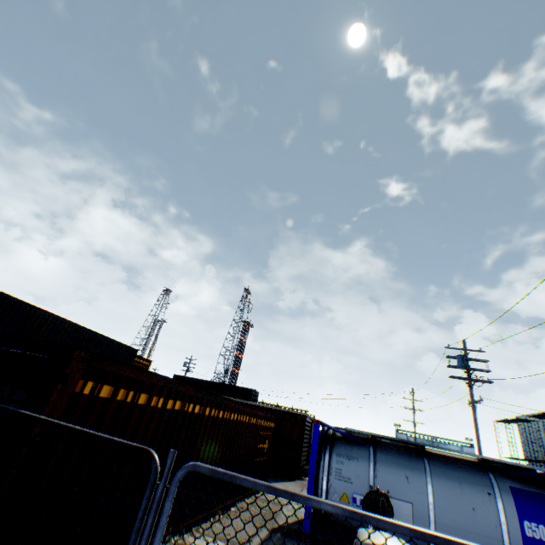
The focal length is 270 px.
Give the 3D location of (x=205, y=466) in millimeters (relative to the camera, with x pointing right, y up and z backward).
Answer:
(-582, -1687, -2373)

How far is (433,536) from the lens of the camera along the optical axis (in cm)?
183

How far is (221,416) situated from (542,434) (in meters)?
44.2

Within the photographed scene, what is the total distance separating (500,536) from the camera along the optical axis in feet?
22.4

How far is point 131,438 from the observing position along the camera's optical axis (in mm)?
4762

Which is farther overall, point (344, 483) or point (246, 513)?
point (246, 513)

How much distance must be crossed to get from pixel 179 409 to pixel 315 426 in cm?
501

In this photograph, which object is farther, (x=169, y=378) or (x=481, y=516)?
(x=481, y=516)

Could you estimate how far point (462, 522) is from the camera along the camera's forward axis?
7.11 meters

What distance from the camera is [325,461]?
8500mm

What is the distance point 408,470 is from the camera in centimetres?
797

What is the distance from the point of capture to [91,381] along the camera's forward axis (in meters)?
3.97

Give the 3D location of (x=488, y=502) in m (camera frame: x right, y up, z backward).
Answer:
(5.70, -6.08, -7.20)

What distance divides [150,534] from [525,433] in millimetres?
51138

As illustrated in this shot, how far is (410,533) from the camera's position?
1864 millimetres

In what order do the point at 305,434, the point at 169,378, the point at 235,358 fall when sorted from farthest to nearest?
the point at 235,358 → the point at 305,434 → the point at 169,378

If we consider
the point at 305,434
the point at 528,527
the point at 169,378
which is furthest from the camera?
the point at 305,434

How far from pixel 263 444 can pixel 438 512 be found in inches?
264

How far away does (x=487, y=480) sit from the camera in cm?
753

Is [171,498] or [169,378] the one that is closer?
[171,498]

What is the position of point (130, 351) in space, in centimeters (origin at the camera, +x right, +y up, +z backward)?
(-1236, -687, -2375)

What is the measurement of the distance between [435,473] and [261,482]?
8.41 meters

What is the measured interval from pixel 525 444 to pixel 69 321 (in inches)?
2092
